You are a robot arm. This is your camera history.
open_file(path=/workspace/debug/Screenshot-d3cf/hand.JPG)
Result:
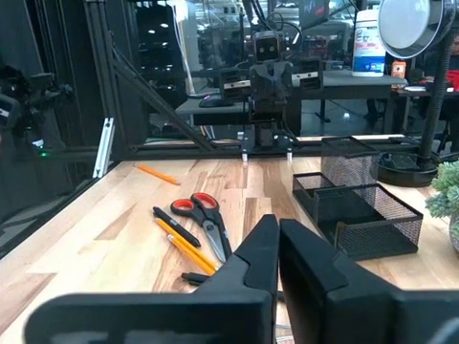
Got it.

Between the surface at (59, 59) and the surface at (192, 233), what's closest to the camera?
surface at (192, 233)
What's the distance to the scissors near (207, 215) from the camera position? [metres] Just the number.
0.481
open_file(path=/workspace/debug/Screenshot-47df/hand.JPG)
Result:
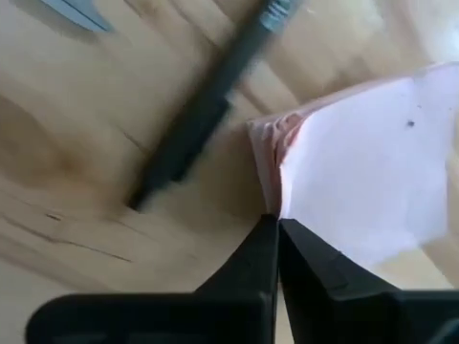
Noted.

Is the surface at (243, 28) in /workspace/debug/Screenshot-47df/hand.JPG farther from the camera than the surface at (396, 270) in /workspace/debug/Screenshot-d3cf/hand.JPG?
No.
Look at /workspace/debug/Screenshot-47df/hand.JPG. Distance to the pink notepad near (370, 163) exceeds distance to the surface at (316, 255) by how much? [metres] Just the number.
0.047
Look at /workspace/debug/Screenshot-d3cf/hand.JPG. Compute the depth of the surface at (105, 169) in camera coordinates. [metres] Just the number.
0.696
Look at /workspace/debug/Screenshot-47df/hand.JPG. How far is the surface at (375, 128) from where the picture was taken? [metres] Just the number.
0.115
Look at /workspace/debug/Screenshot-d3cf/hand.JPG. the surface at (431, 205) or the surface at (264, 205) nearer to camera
surface at (431, 205)
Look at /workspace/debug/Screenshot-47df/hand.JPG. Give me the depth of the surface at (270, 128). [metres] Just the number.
0.101
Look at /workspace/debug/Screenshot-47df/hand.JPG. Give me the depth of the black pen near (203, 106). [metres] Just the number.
0.094
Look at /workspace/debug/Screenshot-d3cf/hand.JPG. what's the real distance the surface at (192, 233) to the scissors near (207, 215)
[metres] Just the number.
0.043
